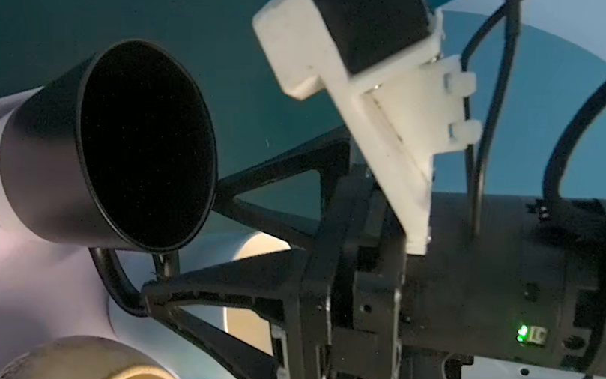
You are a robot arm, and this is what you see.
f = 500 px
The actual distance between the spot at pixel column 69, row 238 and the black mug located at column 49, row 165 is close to 41 mm.
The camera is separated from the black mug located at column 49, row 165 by 191 mm.
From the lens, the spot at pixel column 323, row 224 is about 197 mm away.
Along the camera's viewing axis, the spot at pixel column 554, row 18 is 628 mm out.
